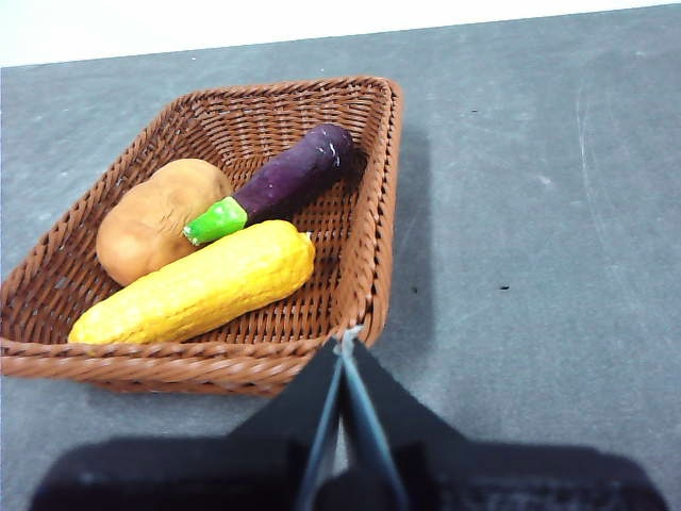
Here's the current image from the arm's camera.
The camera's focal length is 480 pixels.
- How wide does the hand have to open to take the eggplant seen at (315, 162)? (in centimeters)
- 3.1 centimeters
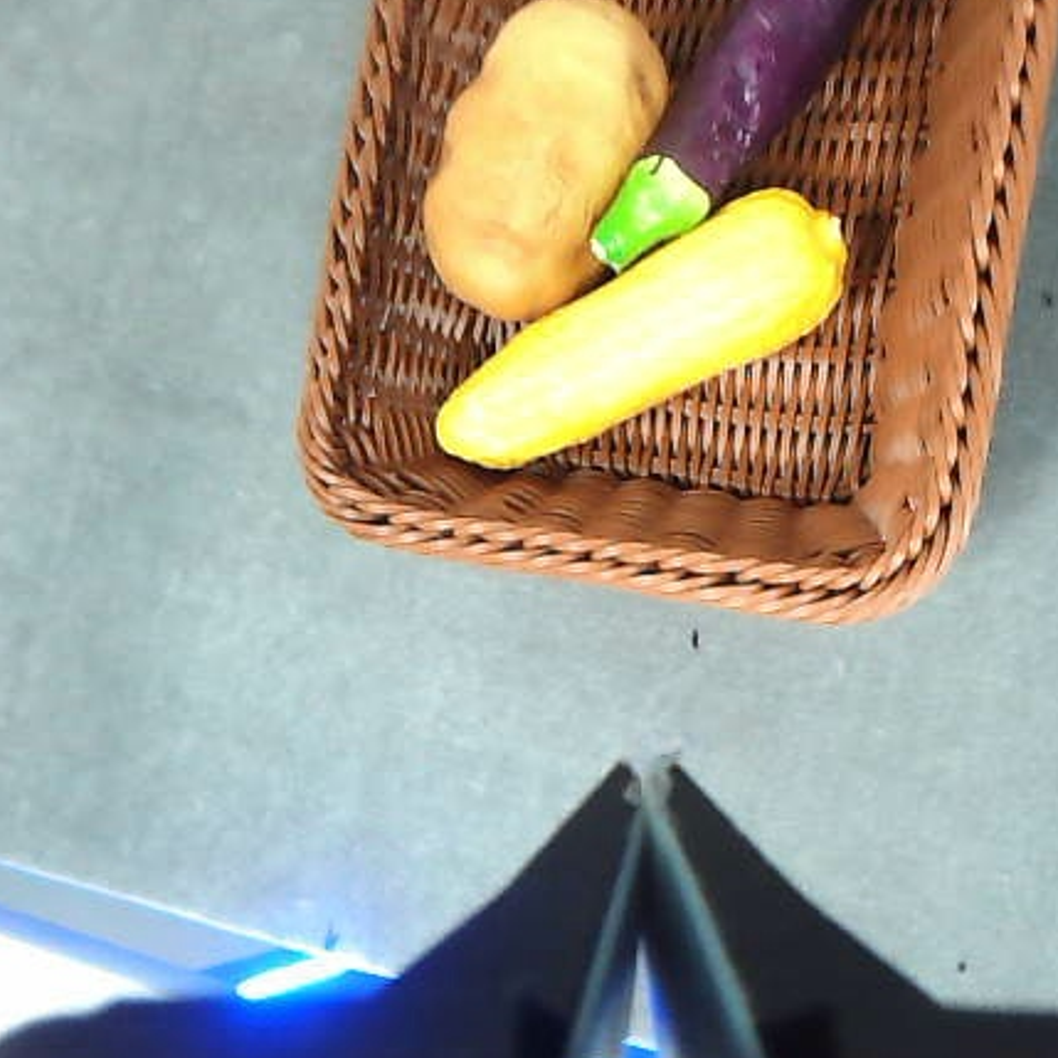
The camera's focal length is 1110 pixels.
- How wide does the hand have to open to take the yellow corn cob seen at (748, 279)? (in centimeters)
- 3.5 centimeters
